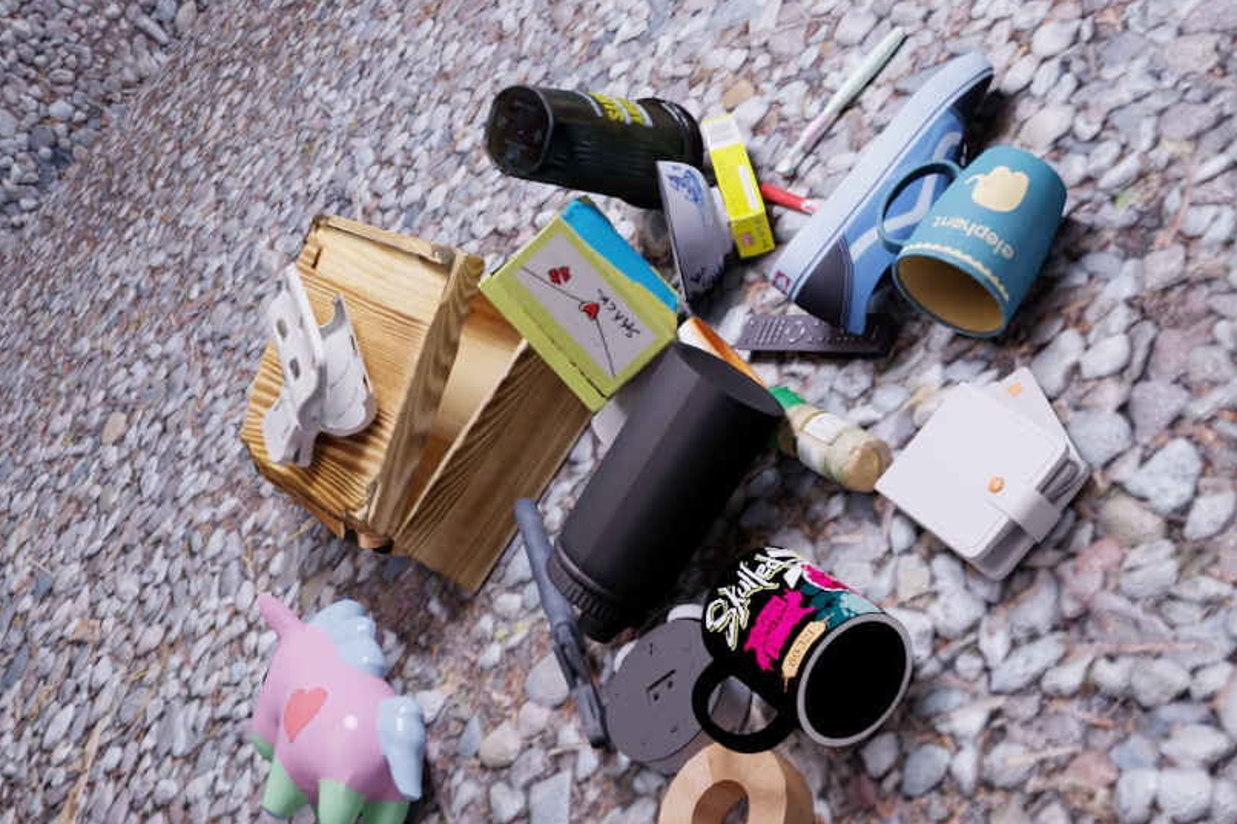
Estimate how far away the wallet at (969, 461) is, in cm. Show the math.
Opposite edges: (1031, 371), (911, 519)
Physical span across the view: about 11.2 cm
Span in the image = sqrt((1031 - 911)^2 + (519 - 371)^2) = 191 px
Focal length: about 1410 px
Distance = focal length * physical span / span in the image = 1410 * 11.2 / 191 = 82.7 cm
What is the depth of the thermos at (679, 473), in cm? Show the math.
Opposite edges: (746, 374), (580, 629)
Physical span across the view: about 20.3 cm
Span in the image = sqrt((746 - 580)^2 + (629 - 374)^2) = 304 px
Distance = focal length * physical span / span in the image = 1410 * 20.3 / 304 = 94.2 cm
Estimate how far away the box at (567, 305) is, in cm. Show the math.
Opposite edges: (531, 239), (646, 366)
Physical span across the view: about 12.6 cm
Span in the image = sqrt((646 - 531)^2 + (366 - 239)^2) = 171 px
Distance = focal length * physical span / span in the image = 1410 * 12.6 / 171 = 103.9 cm
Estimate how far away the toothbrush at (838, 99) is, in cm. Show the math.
Opposite edges: (901, 27), (779, 177)
Physical span across the view: about 15.6 cm
Span in the image = sqrt((901 - 779)^2 + (177 - 27)^2) = 193 px
Distance = focal length * physical span / span in the image = 1410 * 15.6 / 193 = 114.0 cm
